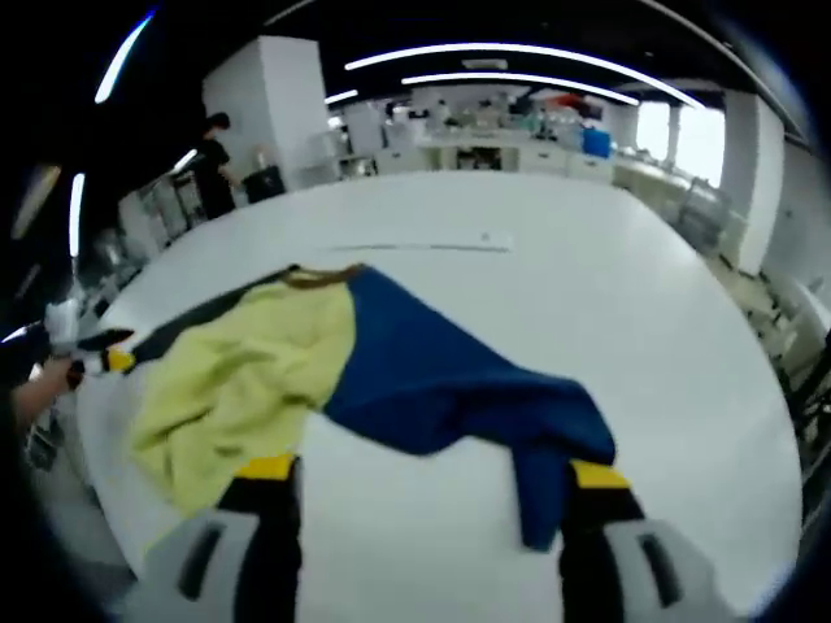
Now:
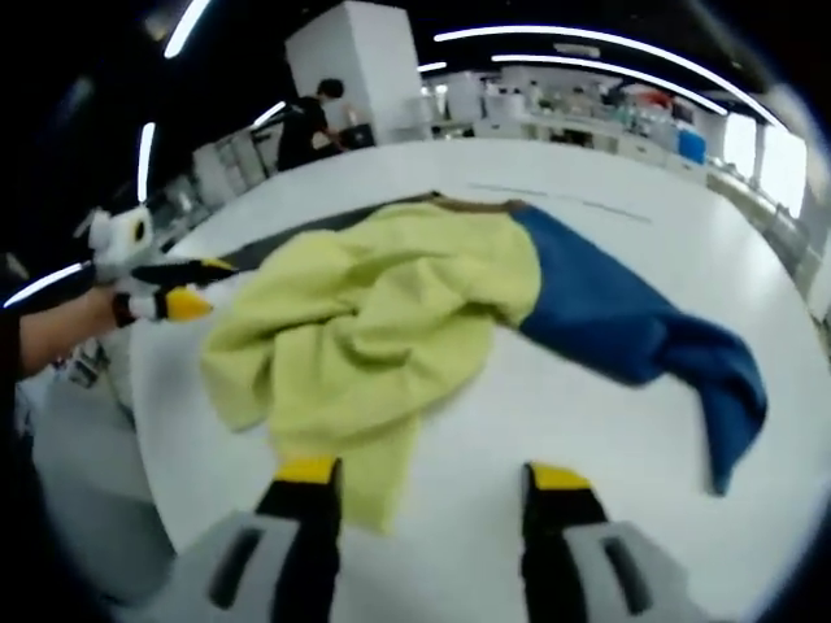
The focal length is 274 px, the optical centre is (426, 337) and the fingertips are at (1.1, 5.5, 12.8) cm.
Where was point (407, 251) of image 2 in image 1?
[241, 354]
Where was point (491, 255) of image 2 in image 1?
[314, 338]
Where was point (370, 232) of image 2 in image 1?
[234, 323]
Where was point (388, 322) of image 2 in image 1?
[225, 424]
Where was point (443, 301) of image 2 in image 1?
[261, 401]
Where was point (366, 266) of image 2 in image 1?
[223, 364]
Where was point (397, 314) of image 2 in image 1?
[230, 416]
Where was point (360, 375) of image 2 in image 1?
[222, 460]
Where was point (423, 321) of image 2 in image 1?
[251, 418]
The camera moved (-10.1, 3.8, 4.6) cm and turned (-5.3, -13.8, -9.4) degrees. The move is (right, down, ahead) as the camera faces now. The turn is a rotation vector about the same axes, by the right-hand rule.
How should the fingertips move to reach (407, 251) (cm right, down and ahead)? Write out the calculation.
In image 1: (241, 354)
Lens distortion: too large to triangulate
Depth: about 21.0 cm
Right of the camera: about -1.6 cm
Down from the camera: about -6.9 cm
Offset = (right, down, depth) - fingertips = (-1.6, -6.9, 21.0) - (1.1, 5.5, 12.8) = (-2.7, -12.4, 8.2) cm
If I closed now, would that point be between the fingertips? no
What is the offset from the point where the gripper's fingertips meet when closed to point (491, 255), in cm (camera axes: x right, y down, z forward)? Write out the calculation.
In image 1: (314, 338)
Lens distortion: too large to triangulate
Depth: about 23.4 cm
Right of the camera: about 5.8 cm
Down from the camera: about -7.4 cm
Offset = (right, down, depth) - fingertips = (5.8, -7.4, 23.4) - (1.1, 5.5, 12.8) = (4.7, -12.9, 10.6) cm
If I closed now, would that point be between the fingertips? no
